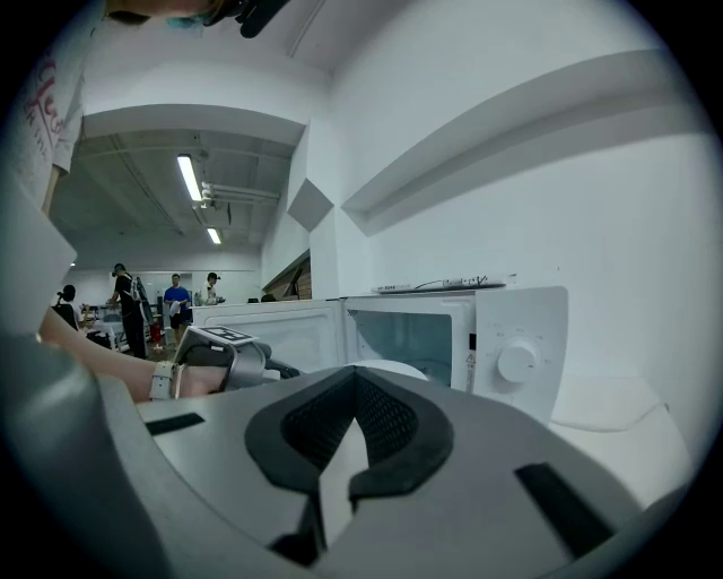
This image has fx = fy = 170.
**Question:** Is it the case that point (507, 318) lies farther from the camera than point (272, 188)?
**Answer:** Nope.

**Question:** How far from the camera would you say point (355, 224) is? Roughly is fine. Say it as you would aloud.
**Answer:** Eighty-nine centimetres.

**Question:** Report the depth value at point (377, 295). Roughly is fine. Say it as you would aloud.
**Answer:** Thirty-five centimetres.

